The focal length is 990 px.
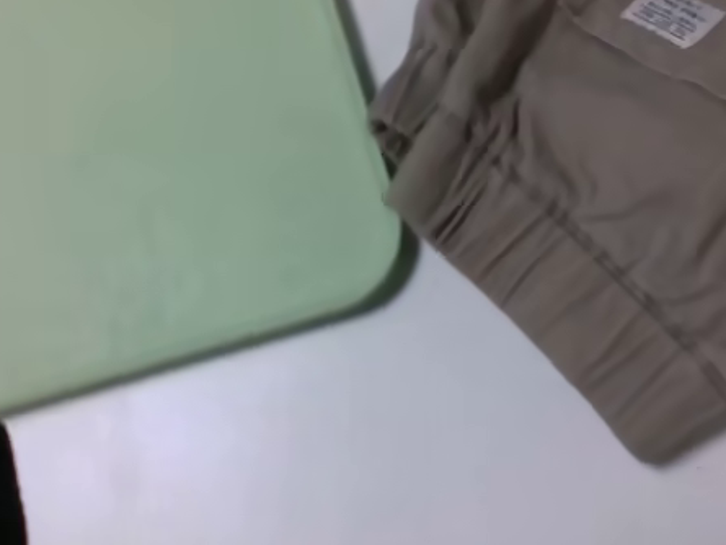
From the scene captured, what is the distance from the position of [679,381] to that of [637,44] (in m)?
0.127

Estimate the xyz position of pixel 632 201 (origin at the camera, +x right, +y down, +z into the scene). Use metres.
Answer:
(0.099, -0.026, 0.362)

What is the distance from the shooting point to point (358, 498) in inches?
15.35

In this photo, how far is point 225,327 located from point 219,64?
11.6 centimetres

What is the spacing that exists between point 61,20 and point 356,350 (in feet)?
0.661

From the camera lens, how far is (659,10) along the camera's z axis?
1.236ft

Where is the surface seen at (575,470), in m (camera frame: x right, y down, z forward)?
(0.080, 0.075, 0.380)

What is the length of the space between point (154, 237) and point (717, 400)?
9.10 inches

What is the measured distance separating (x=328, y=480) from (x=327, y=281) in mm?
78

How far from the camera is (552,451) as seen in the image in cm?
38.3

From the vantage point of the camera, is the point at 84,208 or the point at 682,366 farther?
the point at 84,208

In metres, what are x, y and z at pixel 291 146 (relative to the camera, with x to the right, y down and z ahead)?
(-0.030, -0.054, 0.419)

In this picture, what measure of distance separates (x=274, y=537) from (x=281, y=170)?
0.148 metres

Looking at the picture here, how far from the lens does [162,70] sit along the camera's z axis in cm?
43.5

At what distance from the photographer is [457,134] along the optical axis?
0.370m

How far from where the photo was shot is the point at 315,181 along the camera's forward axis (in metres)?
0.414

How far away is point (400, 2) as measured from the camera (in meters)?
0.427

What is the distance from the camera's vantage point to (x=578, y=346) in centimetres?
35.9

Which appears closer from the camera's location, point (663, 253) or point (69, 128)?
point (663, 253)

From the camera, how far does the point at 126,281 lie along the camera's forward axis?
0.418m
